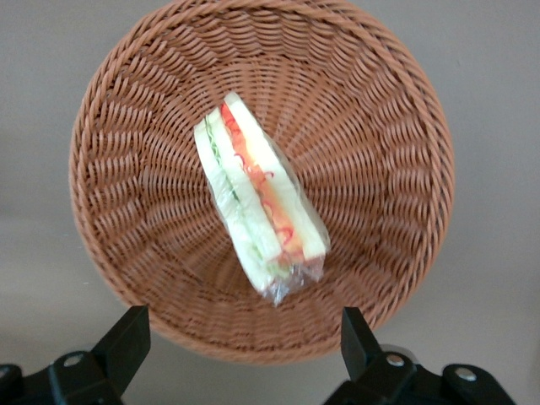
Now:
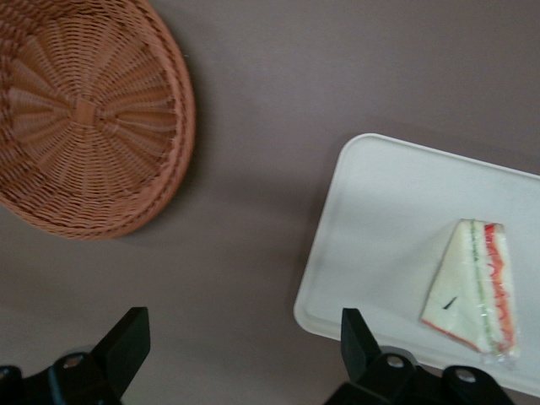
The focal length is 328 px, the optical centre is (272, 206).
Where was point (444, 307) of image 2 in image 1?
out of view
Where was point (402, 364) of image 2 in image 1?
on the gripper
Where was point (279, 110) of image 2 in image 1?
[522, 143]
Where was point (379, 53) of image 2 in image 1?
out of view
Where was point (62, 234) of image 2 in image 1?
[255, 361]
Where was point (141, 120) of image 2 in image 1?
[336, 185]
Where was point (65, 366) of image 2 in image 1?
on the gripper
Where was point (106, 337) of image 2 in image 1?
on the gripper
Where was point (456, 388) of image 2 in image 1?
on the gripper
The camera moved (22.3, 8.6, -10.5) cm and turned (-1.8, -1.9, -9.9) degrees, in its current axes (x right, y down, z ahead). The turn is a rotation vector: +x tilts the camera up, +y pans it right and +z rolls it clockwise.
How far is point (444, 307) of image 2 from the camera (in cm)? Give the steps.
Same point in image 1: out of view, so can't triangulate
Depth ≈ 39.4 cm
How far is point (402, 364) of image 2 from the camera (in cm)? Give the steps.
Same point in image 1: it moves with the camera, so can't triangulate
Depth ≈ 10.1 cm
